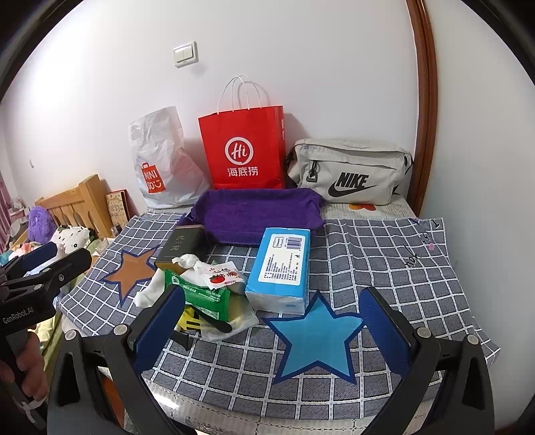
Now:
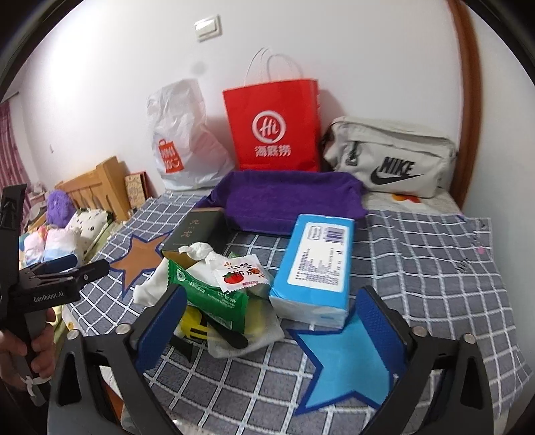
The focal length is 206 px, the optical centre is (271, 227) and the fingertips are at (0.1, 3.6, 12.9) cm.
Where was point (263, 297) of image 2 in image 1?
[240, 294]
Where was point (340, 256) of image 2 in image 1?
[298, 258]
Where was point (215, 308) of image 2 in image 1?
[204, 303]
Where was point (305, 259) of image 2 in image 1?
[271, 263]
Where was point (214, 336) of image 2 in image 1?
[206, 326]
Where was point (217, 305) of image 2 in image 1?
[206, 300]
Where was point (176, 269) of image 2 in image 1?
[171, 275]
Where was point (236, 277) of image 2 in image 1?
[219, 278]
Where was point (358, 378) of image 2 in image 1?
[320, 351]
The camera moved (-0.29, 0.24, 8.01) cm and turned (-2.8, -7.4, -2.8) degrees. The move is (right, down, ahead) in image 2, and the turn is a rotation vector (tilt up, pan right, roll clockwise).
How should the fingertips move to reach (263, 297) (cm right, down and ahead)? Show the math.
In image 1: (240, 294)
Lens distortion: small
Corrected for the turn = (240, 294) rotated by (2.8, 7.4, 2.8) degrees = (264, 281)
Disparity in y = 281 - 297 = -16 px
Pixels from centre = 281 - 227 = 54 px
Depth = (focal length * move down - pixels from centre * move ahead) / disparity = (206 * 0.24 - 54 * 8.01) / (-16) = (49.44 - 432.54) / (-16) = -383.1 / (-16) = 23.9 cm
Right of the camera: about -1.0 cm
Down from the camera: about 8.5 cm
From the fingertips = (right, down, depth) - fingertips = (-1.0, 8.5, 23.9) - (0.1, 3.6, 12.9) = (-1.1, 4.9, 11.0) cm
Would the fingertips close on that exact spot? no
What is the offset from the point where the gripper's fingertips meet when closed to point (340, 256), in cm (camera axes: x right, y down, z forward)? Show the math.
In image 1: (298, 258)
Lens distortion: too large to triangulate
Depth by eye: about 25.1 cm
Right of the camera: about 8.7 cm
Down from the camera: about 3.6 cm
From the fingertips = (right, down, depth) - fingertips = (8.7, 3.6, 25.1) - (0.1, 3.6, 12.9) = (8.6, 0.0, 12.2) cm
Would the fingertips close on that exact spot? no
